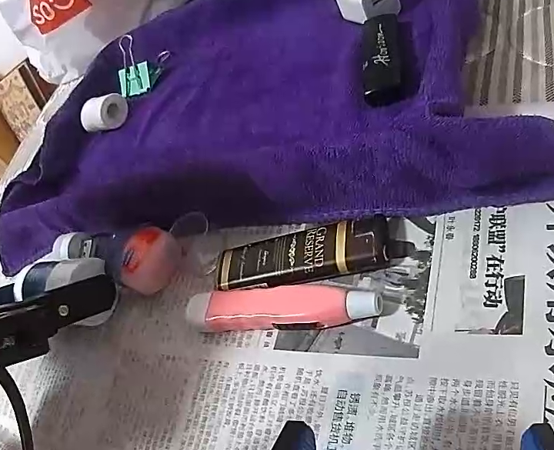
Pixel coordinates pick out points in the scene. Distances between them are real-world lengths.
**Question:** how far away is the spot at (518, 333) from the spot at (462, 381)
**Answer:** They're about 2.5 centimetres apart.

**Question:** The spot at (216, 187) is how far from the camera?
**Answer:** Depth: 21.6 centimetres.

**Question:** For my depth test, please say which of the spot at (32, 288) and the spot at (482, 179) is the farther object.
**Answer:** The spot at (32, 288) is further.

